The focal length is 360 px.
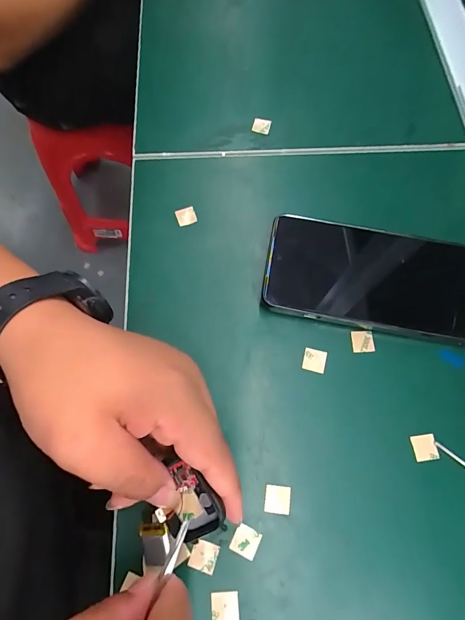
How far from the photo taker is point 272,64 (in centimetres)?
64.9

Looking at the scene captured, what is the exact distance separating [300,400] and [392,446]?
6.6cm

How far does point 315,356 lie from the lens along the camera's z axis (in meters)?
0.253

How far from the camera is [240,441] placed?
0.234 m

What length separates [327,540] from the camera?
216 millimetres

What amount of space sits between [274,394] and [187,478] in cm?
7.9

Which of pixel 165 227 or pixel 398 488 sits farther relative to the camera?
pixel 165 227

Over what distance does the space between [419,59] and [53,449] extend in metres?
0.848

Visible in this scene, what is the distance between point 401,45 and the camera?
65.1cm

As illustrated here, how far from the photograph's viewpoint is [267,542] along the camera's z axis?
0.706 ft

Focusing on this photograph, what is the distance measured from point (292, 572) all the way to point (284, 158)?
0.303 metres

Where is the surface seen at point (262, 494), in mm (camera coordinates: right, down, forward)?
(19, 115, 225)

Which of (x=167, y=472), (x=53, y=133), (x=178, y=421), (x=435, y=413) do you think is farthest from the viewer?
(x=53, y=133)

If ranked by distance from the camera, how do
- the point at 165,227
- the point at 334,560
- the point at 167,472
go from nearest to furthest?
the point at 167,472 → the point at 334,560 → the point at 165,227

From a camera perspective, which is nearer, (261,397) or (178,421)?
(178,421)

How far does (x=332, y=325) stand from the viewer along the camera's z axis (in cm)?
26.3

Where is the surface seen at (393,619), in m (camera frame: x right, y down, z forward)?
(0.091, 0.174, 0.203)

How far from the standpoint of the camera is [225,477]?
183 mm

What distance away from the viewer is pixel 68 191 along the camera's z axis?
34.75 inches

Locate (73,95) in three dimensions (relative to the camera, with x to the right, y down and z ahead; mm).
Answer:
(-253, -341, 573)

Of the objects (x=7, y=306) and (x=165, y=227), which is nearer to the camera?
(x=7, y=306)

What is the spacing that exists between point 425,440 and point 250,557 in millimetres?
133
